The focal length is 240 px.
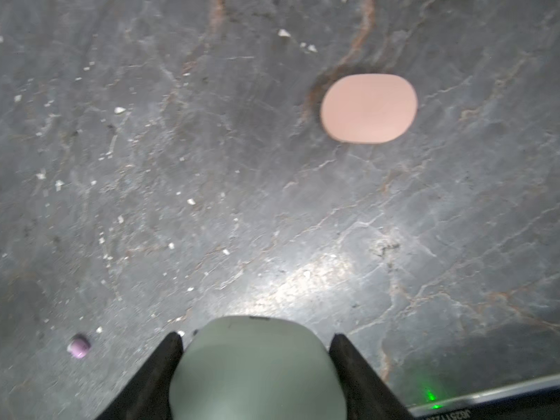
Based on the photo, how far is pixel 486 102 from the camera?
17.8 centimetres

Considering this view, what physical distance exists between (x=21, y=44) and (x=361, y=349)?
0.429m

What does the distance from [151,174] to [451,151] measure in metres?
0.253

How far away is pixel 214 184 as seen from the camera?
213mm

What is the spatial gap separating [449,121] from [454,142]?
15 mm

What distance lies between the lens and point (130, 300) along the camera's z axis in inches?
9.94

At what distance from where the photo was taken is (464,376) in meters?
0.222

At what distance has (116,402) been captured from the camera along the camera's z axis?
0.193 feet

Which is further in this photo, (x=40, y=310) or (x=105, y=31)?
(x=40, y=310)

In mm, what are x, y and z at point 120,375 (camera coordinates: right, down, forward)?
(-203, 196, 279)

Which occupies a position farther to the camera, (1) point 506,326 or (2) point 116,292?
(2) point 116,292

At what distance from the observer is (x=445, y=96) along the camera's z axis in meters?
0.180

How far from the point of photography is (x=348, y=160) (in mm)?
196

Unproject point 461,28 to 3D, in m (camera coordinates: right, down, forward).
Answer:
(0.119, -0.114, 0.171)

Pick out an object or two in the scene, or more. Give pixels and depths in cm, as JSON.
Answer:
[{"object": "mint charging case", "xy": [254, 366], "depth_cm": 7.4}, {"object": "peach case", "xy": [367, 109], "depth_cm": 16.4}]

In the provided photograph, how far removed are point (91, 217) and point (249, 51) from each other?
22.6 cm

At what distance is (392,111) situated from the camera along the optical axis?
0.534 ft

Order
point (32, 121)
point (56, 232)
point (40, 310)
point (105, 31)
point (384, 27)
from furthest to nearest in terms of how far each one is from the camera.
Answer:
1. point (40, 310)
2. point (56, 232)
3. point (32, 121)
4. point (105, 31)
5. point (384, 27)
